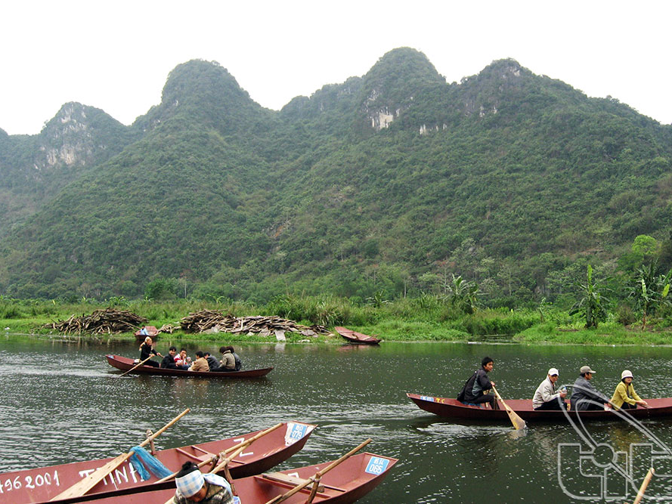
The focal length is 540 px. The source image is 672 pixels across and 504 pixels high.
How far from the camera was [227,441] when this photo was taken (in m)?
9.73

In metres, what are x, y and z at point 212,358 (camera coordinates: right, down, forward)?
(-4.42, 3.83, 19.44)

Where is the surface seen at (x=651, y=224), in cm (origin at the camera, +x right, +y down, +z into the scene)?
(3897, -335, 6584)

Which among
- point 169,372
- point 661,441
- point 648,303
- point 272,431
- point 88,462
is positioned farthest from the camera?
point 648,303

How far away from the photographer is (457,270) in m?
72.3

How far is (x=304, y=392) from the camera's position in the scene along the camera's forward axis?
16.8 metres

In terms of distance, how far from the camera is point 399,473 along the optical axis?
9665 mm

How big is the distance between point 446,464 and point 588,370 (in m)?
5.01

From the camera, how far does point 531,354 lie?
27005 millimetres

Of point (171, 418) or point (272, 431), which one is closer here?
point (272, 431)

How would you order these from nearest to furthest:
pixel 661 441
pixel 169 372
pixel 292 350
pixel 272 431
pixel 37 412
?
pixel 272 431 → pixel 661 441 → pixel 37 412 → pixel 169 372 → pixel 292 350

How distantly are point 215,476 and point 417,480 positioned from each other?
453cm

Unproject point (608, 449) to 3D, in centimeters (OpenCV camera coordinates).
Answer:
(572, 417, 1121)

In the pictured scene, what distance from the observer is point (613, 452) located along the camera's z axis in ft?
36.3

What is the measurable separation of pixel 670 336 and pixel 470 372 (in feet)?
61.6

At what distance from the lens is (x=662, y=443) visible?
1165 cm

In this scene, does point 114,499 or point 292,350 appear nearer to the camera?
point 114,499

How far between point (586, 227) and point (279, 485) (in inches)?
2892

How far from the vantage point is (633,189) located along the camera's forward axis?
76331 millimetres

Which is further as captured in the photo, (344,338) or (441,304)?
(441,304)

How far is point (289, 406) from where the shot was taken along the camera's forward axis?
14802 mm

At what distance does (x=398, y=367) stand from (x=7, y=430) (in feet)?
46.3

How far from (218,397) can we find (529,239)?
65272 millimetres
